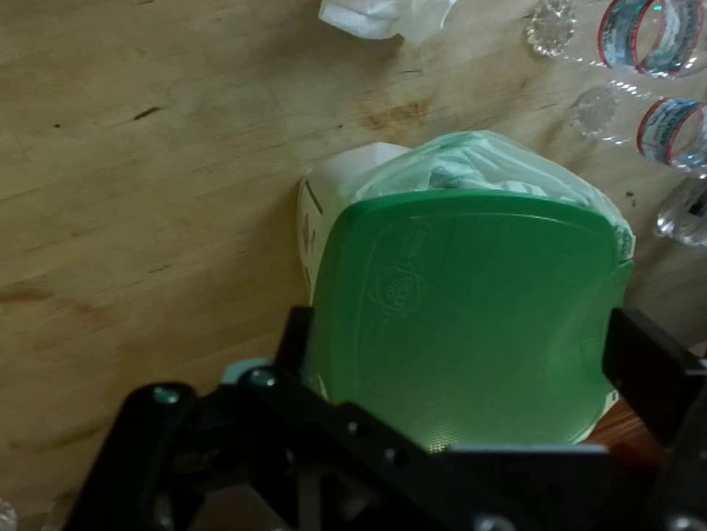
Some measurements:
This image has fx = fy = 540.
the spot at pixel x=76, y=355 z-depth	505 millimetres
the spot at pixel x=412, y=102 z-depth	502 millimetres
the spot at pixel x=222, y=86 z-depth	446 millimetres
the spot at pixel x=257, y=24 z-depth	435 millimetres
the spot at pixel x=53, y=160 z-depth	430 millimetres
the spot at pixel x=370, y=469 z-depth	83 millimetres
